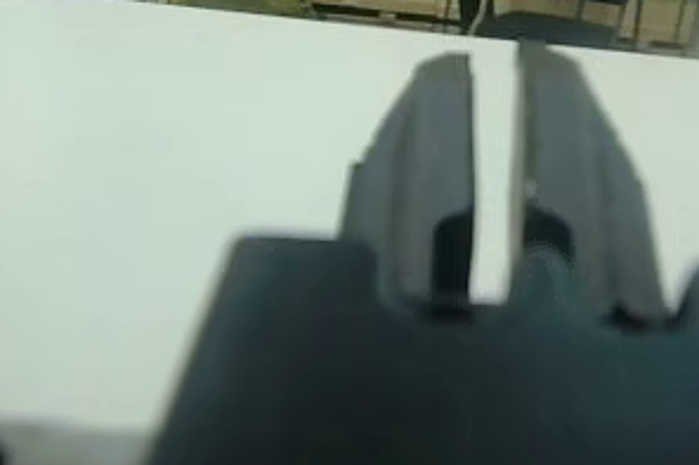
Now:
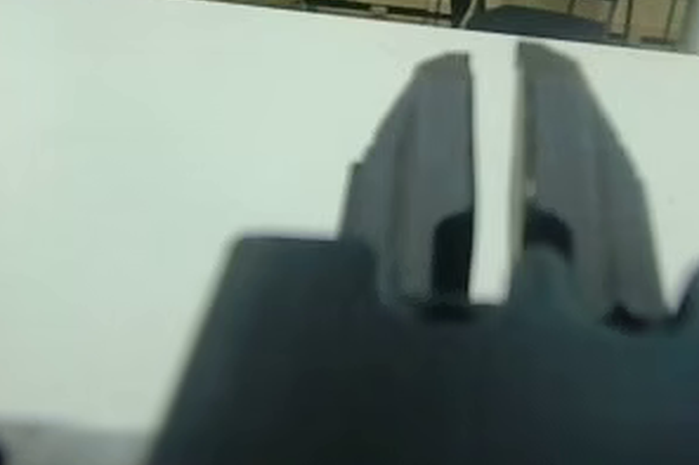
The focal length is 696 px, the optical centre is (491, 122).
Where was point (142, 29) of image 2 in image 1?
[150, 37]
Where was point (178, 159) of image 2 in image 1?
[183, 166]
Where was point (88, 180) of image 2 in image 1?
[93, 187]
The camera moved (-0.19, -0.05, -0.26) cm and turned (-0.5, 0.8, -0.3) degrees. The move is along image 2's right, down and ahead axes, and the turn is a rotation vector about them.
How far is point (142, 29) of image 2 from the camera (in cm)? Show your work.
Match in image 1: (150, 37)
Lens distortion: small
With the camera's turn undone = (150, 37) rotated by (0.5, -0.8, 0.3) degrees = (138, 28)
Parallax in x = 138 - 142 = -4 px, too small to triangulate
Depth by eye ~ 54.5 cm
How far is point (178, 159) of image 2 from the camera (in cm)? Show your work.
Match in image 1: (183, 166)
Lens distortion: small
With the camera's turn undone = (183, 166) rotated by (0.5, -0.8, 0.3) degrees = (171, 159)
Parallax in x = 171 - 178 = -7 px, too small to triangulate
Depth by eye ~ 34.0 cm
